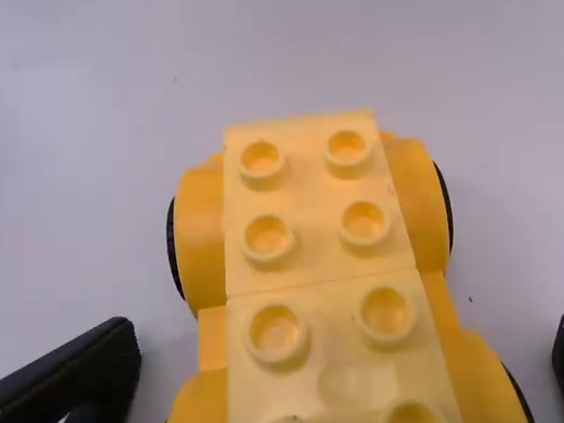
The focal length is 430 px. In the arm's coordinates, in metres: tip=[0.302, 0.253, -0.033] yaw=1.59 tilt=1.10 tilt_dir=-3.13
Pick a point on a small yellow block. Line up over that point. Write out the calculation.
Small yellow block: pixel (336, 361)
Going straight down, the gripper lands at: (344, 340)
Error right in the picture ~ -0.001 m
Error up in the picture ~ -0.012 m
Picture right, in the arm's axes = (cos(yaw), sin(yaw)) = (cos(1.59), sin(1.59)) = (-0.019, 1.000)
Picture up, in the arm's axes = (-sin(yaw), cos(yaw)) = (-1.000, -0.019)
Move = error right * picture right + error up * picture up = -0.001 * (-0.019, 1.000) + (-0.012) * (-1.000, -0.019) = (0.012, -0.001) m
Goal = tip + move = (0.302, 0.253) + (0.012, -0.001) = (0.314, 0.252) m
Distance to move = sqrt(0.012**2 + (-0.001)**2) = 0.012 m
Lined up already (within 0.02 m)? 0.012 < 0.02, so yes
